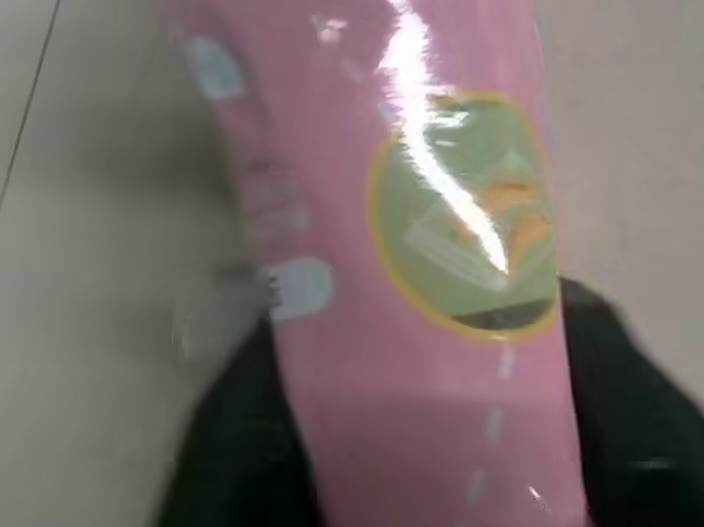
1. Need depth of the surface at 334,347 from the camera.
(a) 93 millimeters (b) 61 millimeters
b
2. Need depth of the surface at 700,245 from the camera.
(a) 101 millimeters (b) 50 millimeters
a
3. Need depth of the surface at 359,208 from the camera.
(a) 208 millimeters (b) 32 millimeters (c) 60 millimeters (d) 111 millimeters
c
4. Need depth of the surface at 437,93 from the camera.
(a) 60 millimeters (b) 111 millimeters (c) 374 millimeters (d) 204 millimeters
a
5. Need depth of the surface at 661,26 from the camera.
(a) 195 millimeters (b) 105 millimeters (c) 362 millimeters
b
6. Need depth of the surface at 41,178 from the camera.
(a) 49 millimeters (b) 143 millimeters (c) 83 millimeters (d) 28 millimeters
b
